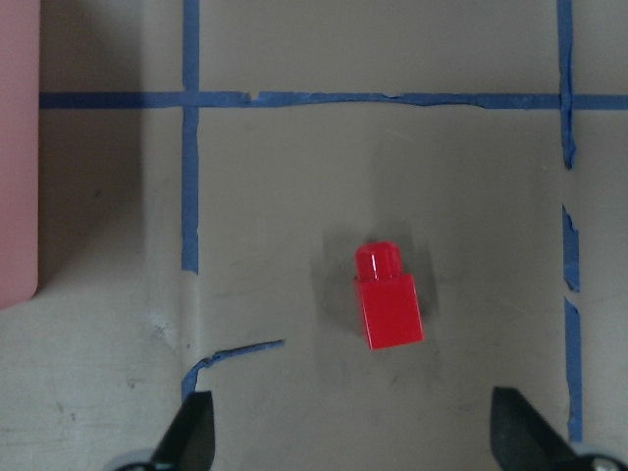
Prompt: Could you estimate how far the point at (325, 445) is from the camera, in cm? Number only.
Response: 28.0

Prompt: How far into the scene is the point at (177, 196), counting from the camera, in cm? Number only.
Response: 27.7

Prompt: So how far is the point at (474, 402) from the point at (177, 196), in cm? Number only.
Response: 22.3

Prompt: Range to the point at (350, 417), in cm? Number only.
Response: 28.1

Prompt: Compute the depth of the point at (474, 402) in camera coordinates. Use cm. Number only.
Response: 28.4

